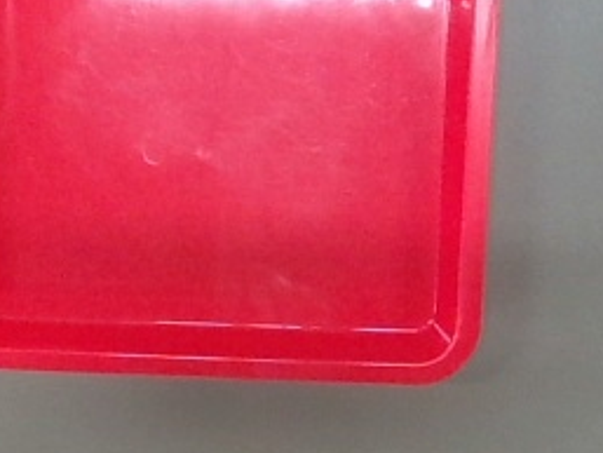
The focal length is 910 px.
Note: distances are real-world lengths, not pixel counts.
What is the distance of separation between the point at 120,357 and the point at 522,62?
0.31 metres

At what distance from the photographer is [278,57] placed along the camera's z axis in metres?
0.57

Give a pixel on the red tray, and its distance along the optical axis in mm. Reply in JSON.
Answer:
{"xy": [205, 144], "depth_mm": 577}

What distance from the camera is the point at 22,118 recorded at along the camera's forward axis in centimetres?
57.1

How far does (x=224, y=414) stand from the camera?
24.23 inches

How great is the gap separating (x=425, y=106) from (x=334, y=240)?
10.3 centimetres

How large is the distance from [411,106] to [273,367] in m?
0.18

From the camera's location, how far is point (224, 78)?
56.9 cm

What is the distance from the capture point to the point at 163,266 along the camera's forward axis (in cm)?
59.2

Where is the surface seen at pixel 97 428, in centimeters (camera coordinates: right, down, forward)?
(-14.0, 13.8, 61.8)

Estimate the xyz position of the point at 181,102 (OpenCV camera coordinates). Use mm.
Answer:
(-76, -79, 571)

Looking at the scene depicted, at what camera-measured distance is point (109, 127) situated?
574 millimetres

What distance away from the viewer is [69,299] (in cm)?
59.6

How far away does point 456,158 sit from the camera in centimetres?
56.7

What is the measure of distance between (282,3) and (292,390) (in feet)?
0.83
